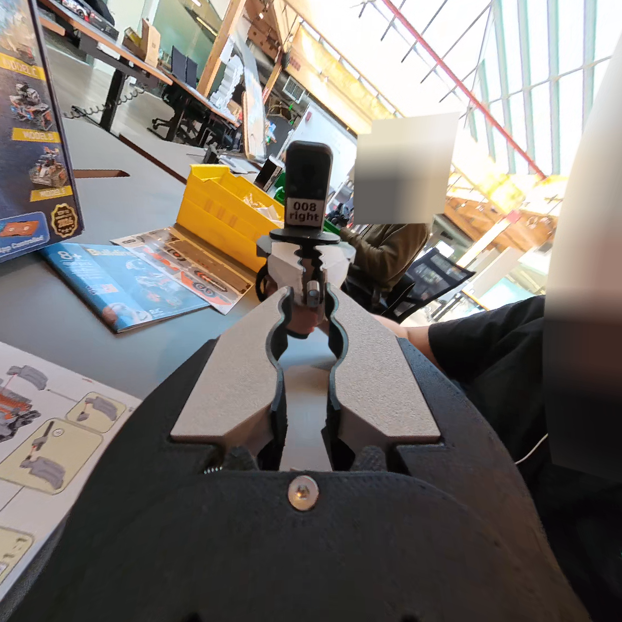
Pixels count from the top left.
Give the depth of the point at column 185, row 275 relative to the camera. 36.1 cm
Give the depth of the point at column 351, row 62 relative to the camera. 498.4 cm
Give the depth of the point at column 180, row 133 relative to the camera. 413.6 cm
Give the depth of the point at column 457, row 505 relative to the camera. 4.8 cm
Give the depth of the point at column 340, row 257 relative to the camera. 20.9 cm
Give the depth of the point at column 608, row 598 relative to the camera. 19.3 cm
